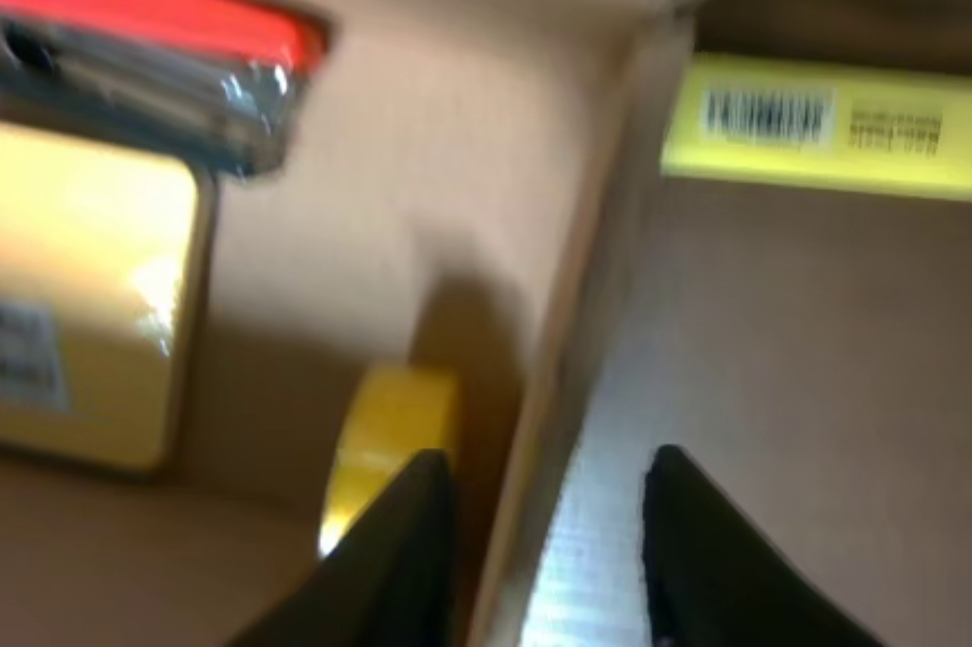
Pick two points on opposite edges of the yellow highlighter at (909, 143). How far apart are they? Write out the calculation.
Real span ≈ 2.7 cm
Edge pixels: (905, 194), (916, 73)
Span in pixels = √((916 - 905)² + (194 - 73)²) = 121 px
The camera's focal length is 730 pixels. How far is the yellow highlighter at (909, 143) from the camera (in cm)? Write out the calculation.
Distance = focal length · real span / span in pixels = 730 · 2.7 / 121 = 16.3 cm
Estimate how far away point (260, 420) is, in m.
0.193
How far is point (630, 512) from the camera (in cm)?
19.3
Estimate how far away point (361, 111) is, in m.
0.182
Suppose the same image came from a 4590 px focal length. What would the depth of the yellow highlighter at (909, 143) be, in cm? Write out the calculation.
Distance = focal length · real span / span in pixels = 4590 · 2.7 / 121 = 102.4 cm
